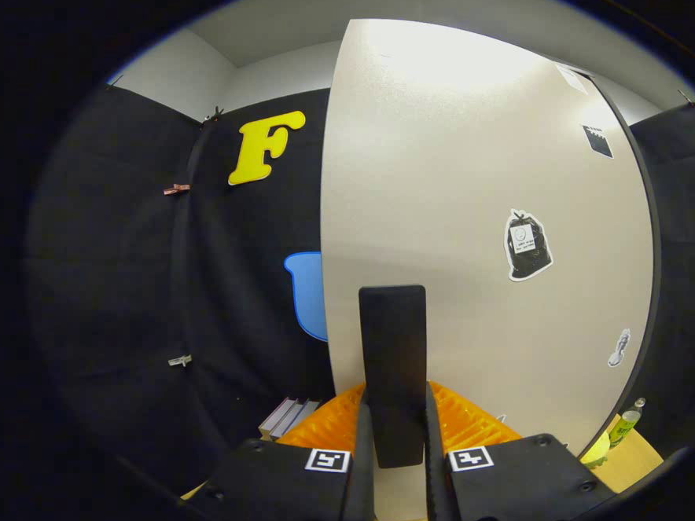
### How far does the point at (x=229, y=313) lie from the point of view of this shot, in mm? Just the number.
733

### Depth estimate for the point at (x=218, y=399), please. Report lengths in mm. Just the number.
720

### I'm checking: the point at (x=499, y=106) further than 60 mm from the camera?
yes

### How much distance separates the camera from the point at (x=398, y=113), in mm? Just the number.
145

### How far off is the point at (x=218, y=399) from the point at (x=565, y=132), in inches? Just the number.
44.1

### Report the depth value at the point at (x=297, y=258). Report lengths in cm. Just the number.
69.1

